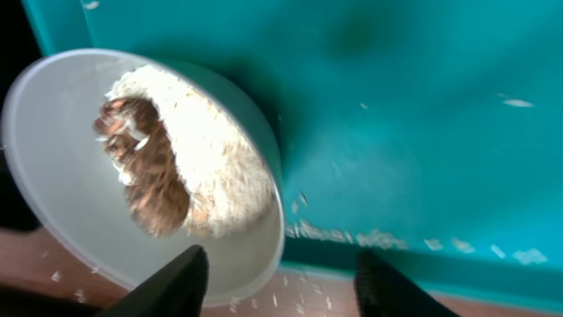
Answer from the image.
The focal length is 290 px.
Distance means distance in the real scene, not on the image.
range the point at 500,54 to the point at 530,31: 10 mm.
distance camera to the point at 139,21: 128 mm.
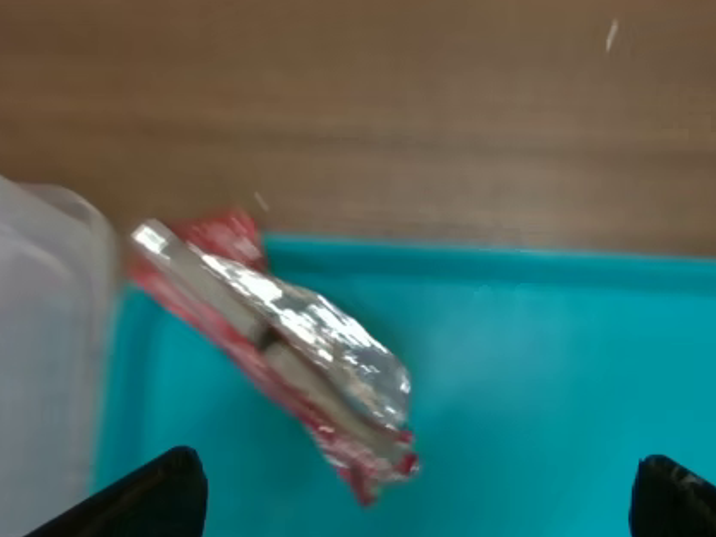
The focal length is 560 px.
range the point at 352,246 to the point at 136,289: 89 mm.
distance camera to the point at 584,62: 258 mm.
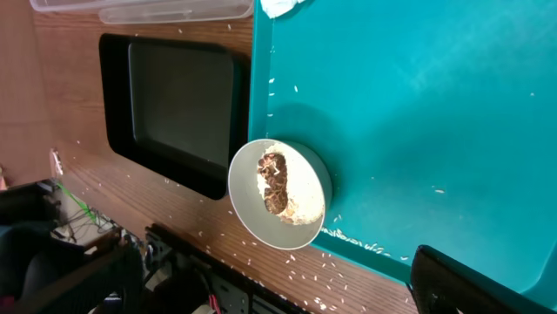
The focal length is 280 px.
range the point at 363,279 to the point at 157,208: 372 mm.
distance camera to the point at 291,244: 299 mm.
